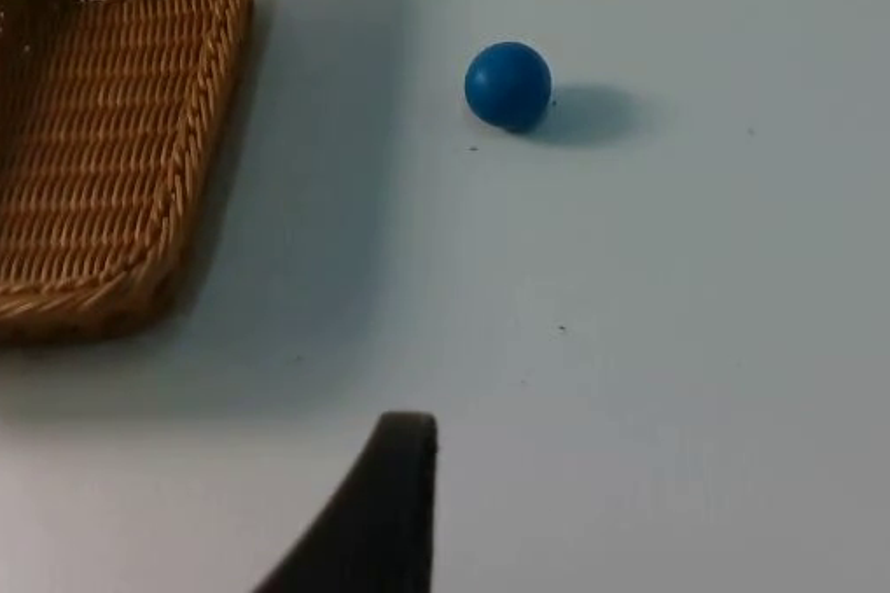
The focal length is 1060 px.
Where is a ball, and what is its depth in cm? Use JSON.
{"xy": [507, 84], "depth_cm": 51.1}
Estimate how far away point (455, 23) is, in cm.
60.3
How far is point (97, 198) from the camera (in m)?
0.55
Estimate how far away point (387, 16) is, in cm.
61.8
